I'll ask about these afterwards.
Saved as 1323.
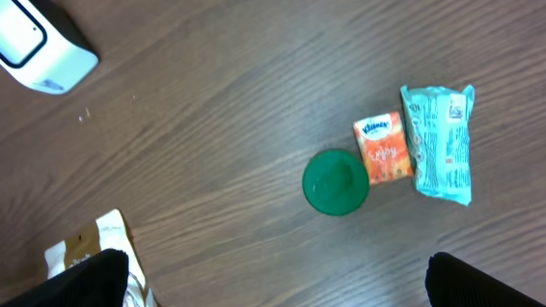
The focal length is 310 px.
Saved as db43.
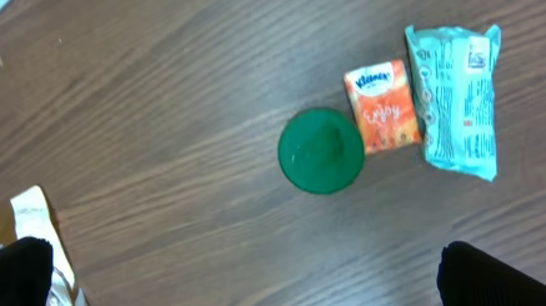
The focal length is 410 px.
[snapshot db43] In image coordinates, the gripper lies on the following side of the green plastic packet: left.
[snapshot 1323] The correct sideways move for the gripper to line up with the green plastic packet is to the right.
